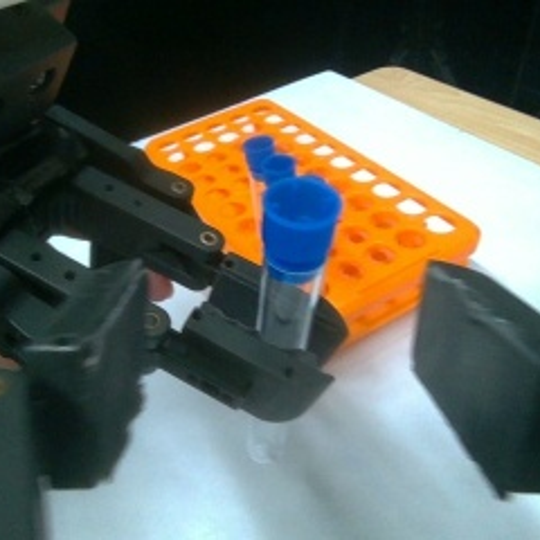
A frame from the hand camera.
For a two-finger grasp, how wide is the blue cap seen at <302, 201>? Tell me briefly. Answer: The width of the blue cap seen at <302, 201> is 1.4cm.
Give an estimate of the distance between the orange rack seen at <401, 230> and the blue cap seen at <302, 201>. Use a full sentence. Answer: The distance from the orange rack seen at <401, 230> to the blue cap seen at <302, 201> is 19.9cm.
